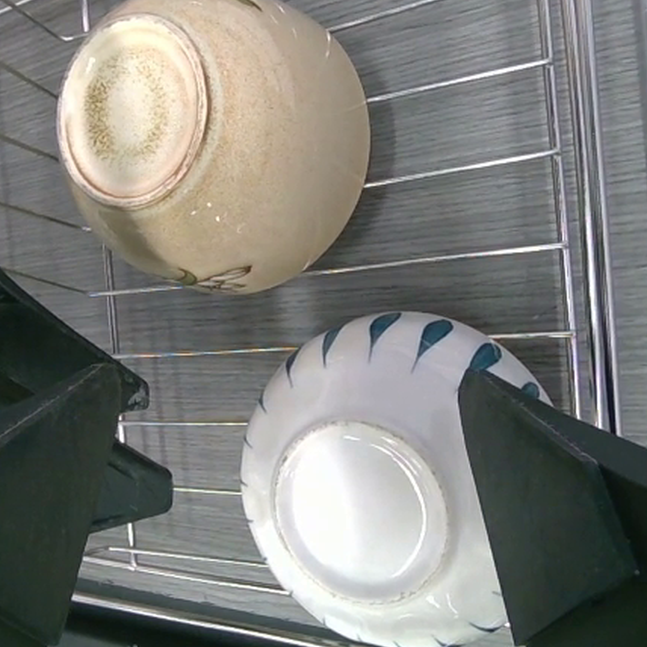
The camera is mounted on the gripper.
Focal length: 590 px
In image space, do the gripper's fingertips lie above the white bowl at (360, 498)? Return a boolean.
True
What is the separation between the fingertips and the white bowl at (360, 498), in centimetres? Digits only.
4
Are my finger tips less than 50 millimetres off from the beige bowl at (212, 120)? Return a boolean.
False
